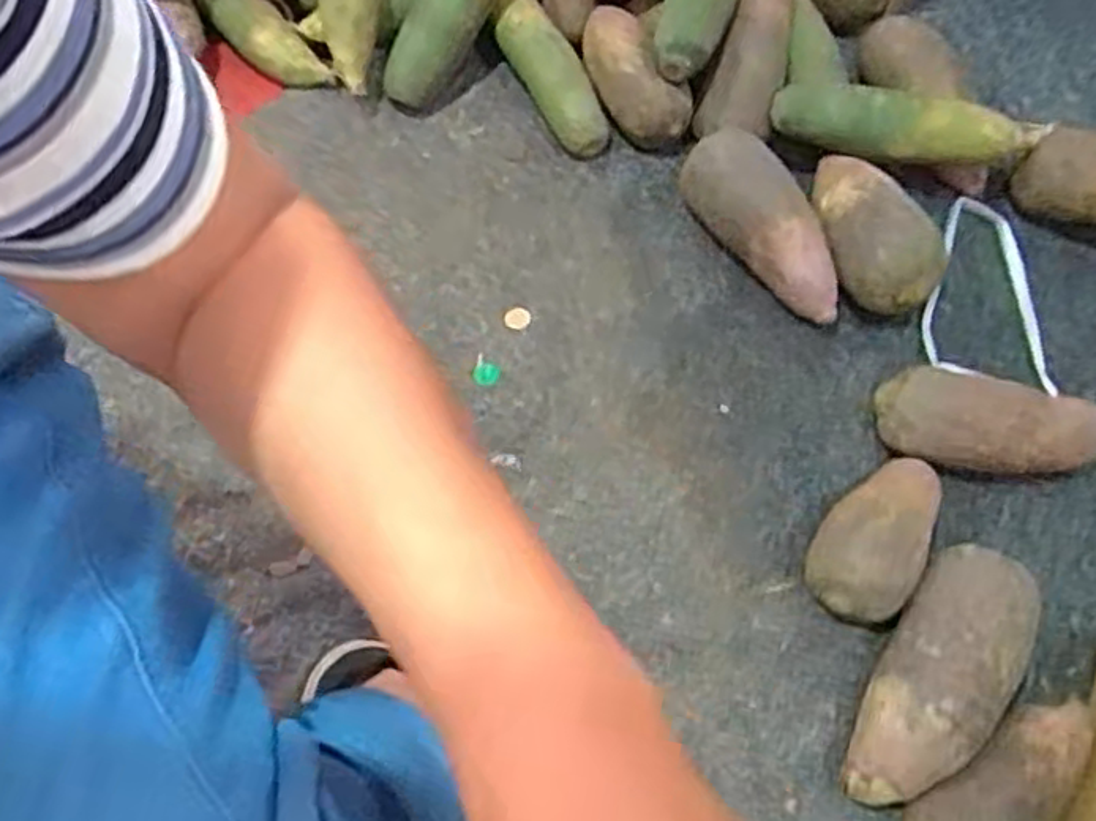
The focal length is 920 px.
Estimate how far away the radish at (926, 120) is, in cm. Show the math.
Endpoints: (770, 107), (1034, 144)
True size ≈ 21.9 cm
Size in pixels = √((1034 - 770)² + (144 - 107)²) = 267 px
Distance from the camera = focal length × true size / size in pixels = 920 × 21.9 / 267 = 75.5 cm
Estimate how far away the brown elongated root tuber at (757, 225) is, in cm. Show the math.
Endpoints: (686, 158), (838, 309)
True size ≈ 17.3 cm
Size in pixels = √((838 - 686)² + (309 - 158)²) = 214 px
Distance from the camera = focal length × true size / size in pixels = 920 × 17.3 / 214 = 74.4 cm
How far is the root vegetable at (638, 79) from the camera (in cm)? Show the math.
Endpoints: (588, 18), (679, 140)
True size ≈ 12.9 cm
Size in pixels = √((679 - 588)² + (140 - 18)²) = 152 px
Distance from the camera = focal length × true size / size in pixels = 920 × 12.9 / 152 = 78.1 cm
